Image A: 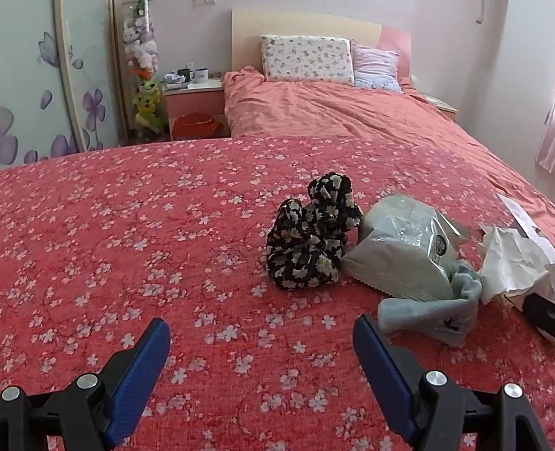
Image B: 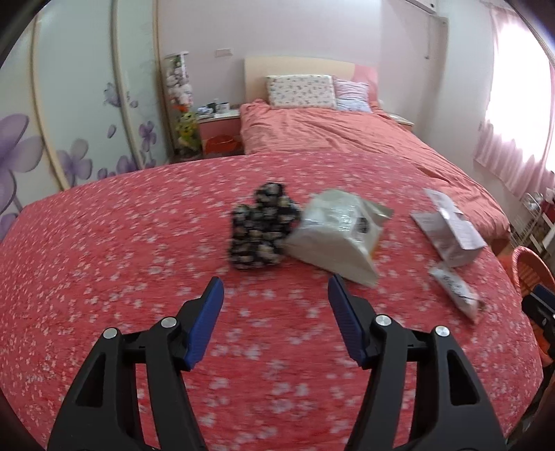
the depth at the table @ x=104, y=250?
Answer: Maybe 0.21 meters.
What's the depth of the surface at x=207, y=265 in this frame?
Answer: Roughly 0.21 meters from the viewpoint.
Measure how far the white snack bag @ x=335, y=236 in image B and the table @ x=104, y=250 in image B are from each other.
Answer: About 0.28 meters.
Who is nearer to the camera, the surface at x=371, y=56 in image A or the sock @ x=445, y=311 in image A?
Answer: The sock @ x=445, y=311 in image A is nearer.
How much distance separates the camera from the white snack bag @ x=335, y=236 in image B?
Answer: Maybe 0.19 meters.
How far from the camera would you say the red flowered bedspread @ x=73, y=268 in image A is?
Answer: Approximately 0.20 meters.
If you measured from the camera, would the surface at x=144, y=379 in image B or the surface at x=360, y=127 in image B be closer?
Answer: The closer one is the surface at x=144, y=379 in image B.
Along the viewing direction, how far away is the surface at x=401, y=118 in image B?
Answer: I'd estimate 2.09 meters.
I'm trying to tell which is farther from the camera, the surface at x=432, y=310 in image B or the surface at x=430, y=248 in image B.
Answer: The surface at x=430, y=248 in image B lies farther out.
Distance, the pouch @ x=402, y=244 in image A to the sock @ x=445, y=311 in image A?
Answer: Around 0.06 meters.
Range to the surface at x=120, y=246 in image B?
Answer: 0.22 meters.
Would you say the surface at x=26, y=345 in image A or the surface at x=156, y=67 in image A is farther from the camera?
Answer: The surface at x=156, y=67 in image A sits farther back.
